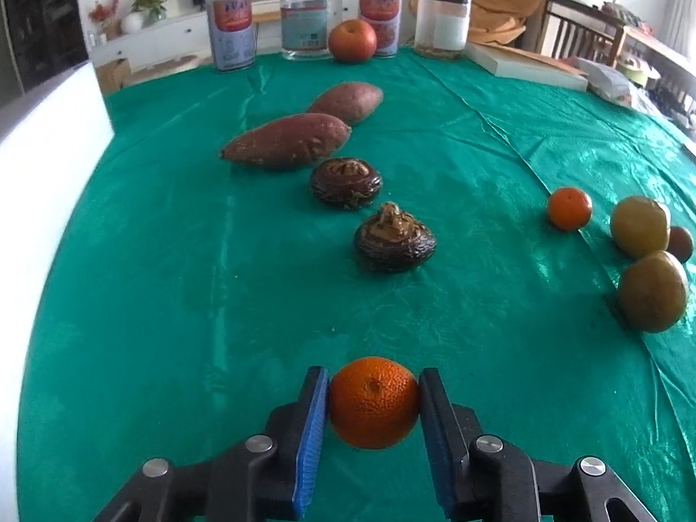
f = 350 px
After the wrist spins the camera 360 degrees about its viewing axis, where does the green cloth at (x=200, y=279) appear, left or right?
=> Left.
Suppose a person claims the red apple is farther from the lens than the dark round fruit at (x=342, y=182). Is that person wrong or right?
=> Right.
If the items were listed from top to bottom as they appear in the image, would the red apple come before the dark round fruit at (x=342, y=182)?
=> Yes.
